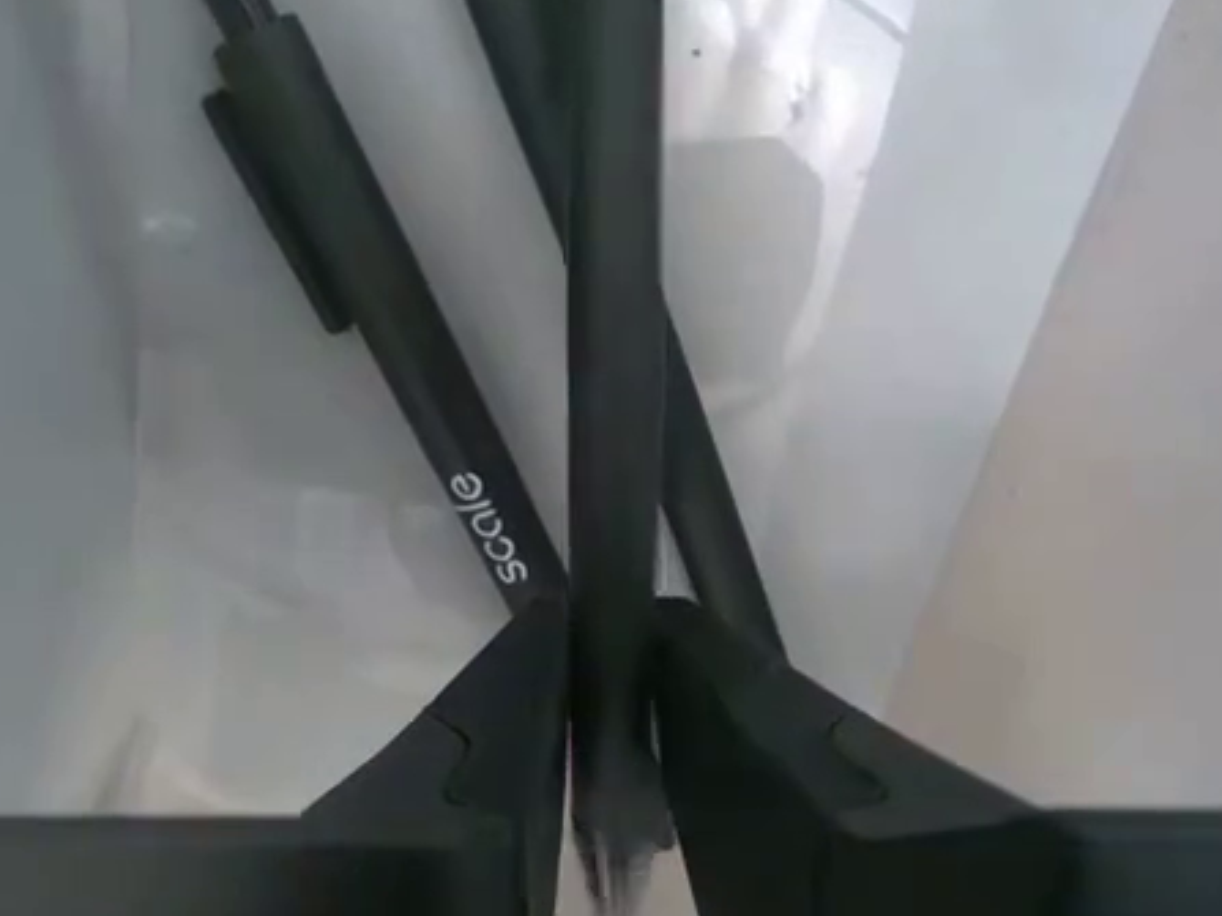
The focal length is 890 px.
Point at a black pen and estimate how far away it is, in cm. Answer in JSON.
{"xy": [280, 124], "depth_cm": 9.9}
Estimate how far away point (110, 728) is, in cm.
11.8
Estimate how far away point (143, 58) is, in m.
0.10
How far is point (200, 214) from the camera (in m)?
0.10
